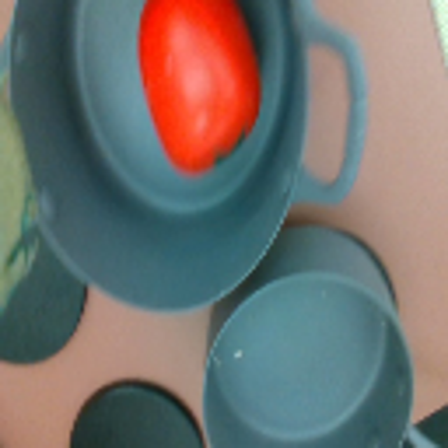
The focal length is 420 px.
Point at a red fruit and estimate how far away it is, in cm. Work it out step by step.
Pixel: (197, 61)
Endpoints: (149, 92), (255, 70)
Apparent span = √((255 - 149)² + (92 - 70)²) = 108 px
Actual span ≈ 5.5 cm
Distance = focal length · actual span / apparent span = 420 · 5.5 / 108 = 21.4 cm
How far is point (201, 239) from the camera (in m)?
0.25
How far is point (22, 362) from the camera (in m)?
0.30
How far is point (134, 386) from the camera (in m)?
0.31
